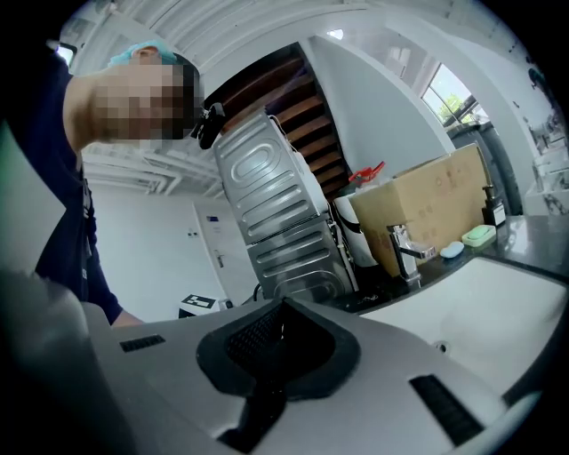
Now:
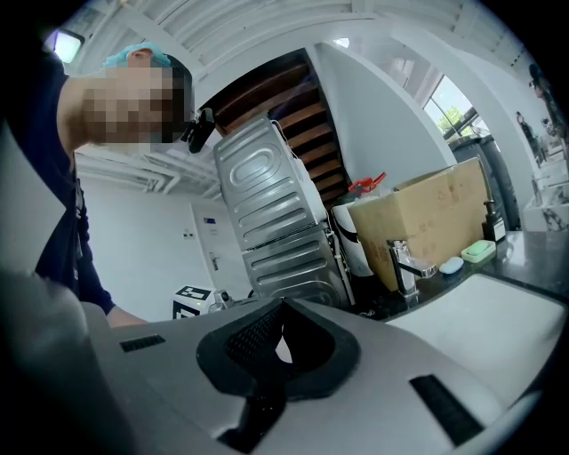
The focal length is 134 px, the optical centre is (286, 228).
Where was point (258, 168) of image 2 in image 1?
[258, 163]
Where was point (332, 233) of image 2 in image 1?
[334, 223]
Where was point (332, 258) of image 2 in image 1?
[335, 248]
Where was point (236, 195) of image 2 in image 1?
[239, 191]
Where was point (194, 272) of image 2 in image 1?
[199, 271]
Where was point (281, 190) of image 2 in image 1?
[282, 184]
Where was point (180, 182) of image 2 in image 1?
[181, 182]
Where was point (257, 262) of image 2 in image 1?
[262, 255]
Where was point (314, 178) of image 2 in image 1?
[314, 170]
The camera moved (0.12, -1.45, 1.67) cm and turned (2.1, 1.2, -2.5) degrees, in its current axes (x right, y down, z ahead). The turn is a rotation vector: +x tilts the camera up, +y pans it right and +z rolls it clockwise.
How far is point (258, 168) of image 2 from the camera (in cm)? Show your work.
In image 1: (258, 163)
Lens distortion: small
With the camera's turn undone = (258, 163) rotated by (-2.1, -1.2, 2.5) degrees = (258, 168)
Disparity in x = 258 - 258 = 0 px, too small to triangulate
Estimated depth ≈ 73.5 cm
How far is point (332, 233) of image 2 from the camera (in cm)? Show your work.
In image 1: (334, 223)
Lens distortion: small
With the camera's turn undone = (334, 223) rotated by (-2.1, -1.2, 2.5) degrees = (331, 230)
Disparity in y = 230 - 233 = -3 px, too small to triangulate
Estimated depth ≈ 69.7 cm
